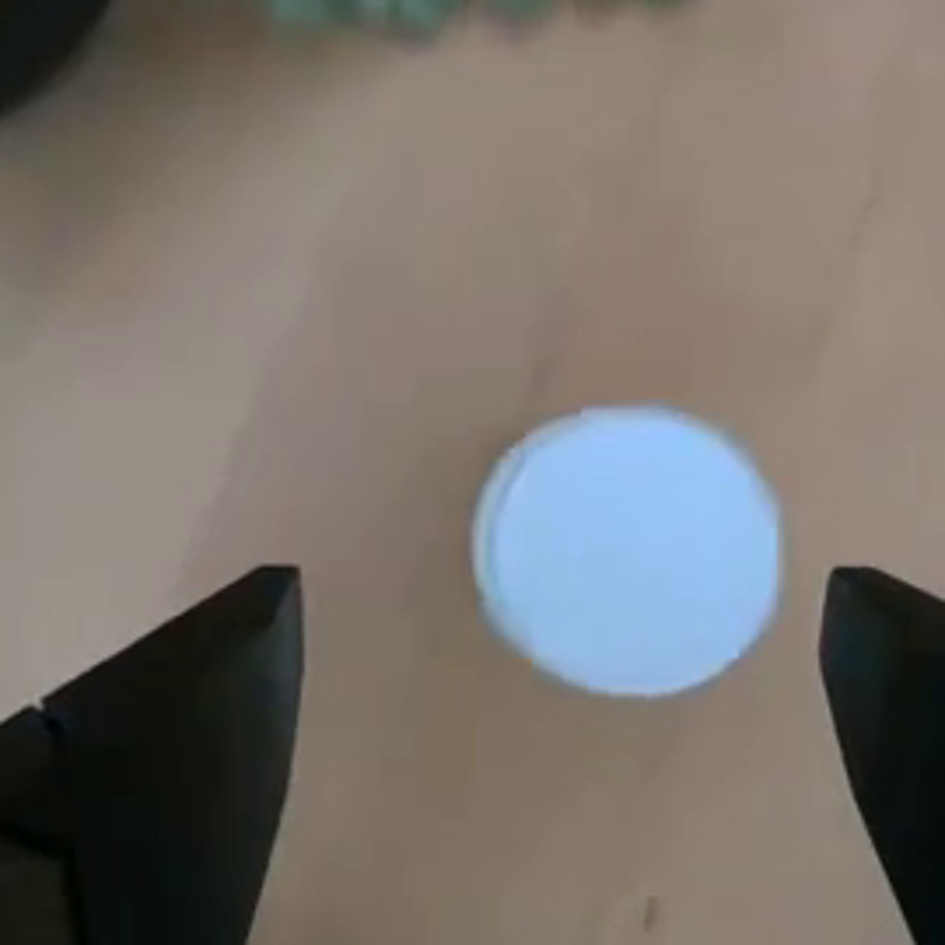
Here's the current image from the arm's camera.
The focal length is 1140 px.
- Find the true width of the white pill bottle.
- 3.7 centimetres.
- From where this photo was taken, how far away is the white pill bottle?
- 13.6 centimetres.
